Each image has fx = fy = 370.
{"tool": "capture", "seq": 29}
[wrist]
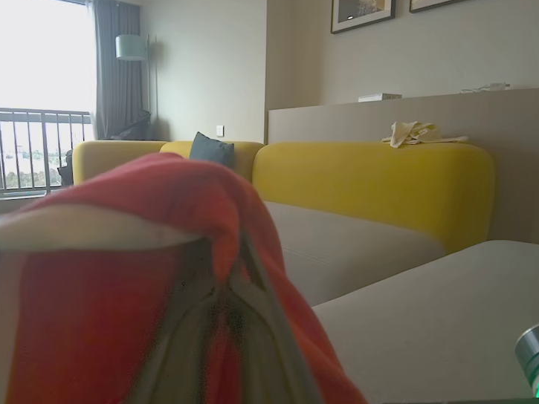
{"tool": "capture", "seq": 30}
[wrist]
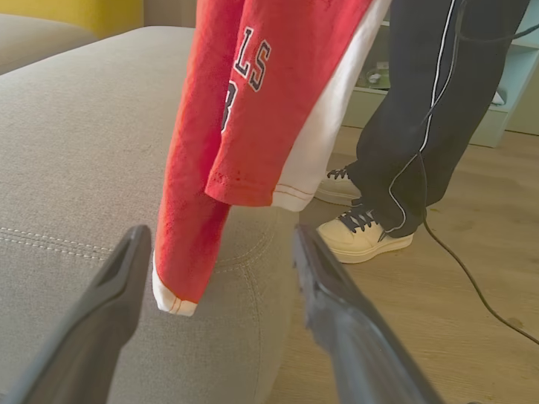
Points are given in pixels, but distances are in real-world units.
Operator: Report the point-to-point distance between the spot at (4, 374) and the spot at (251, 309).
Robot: The estimated distance from the spot at (251, 309) to the spot at (4, 374) is 0.28m.
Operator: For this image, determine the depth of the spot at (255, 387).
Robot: Looking through the camera, the spot at (255, 387) is about 0.39m away.
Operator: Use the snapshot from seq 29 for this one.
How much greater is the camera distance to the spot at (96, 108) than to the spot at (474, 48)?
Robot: The additional distance from the camera to the spot at (96, 108), beyond the spot at (474, 48), is 1.51m.
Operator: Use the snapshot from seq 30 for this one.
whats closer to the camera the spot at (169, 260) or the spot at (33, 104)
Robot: Measured from the camera, the closer of the spot at (169, 260) and the spot at (33, 104) is the spot at (169, 260).
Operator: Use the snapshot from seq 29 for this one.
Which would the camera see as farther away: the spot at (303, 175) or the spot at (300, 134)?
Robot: Given the spot at (303, 175) and the spot at (300, 134), the farther one from the lens is the spot at (300, 134).
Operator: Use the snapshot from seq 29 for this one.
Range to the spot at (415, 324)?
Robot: The distance between the lens and the spot at (415, 324) is 0.62m.
